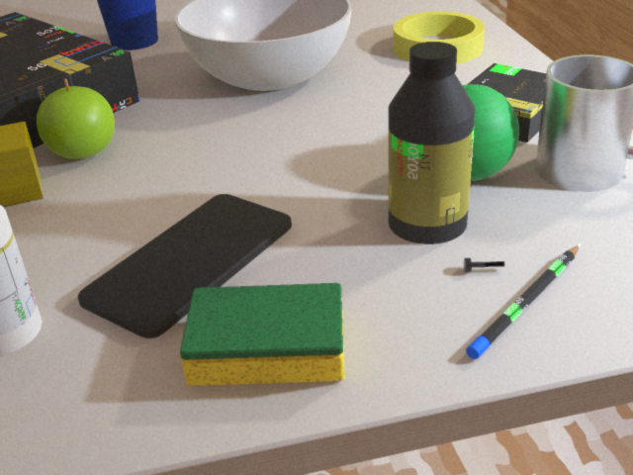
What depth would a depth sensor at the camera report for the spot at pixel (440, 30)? about 86.9 centimetres
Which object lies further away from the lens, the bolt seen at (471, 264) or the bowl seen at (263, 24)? the bowl
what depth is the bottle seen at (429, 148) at about 50.4 centimetres
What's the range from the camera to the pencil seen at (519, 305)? about 47.6 centimetres
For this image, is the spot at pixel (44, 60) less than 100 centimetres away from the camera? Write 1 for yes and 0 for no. 1
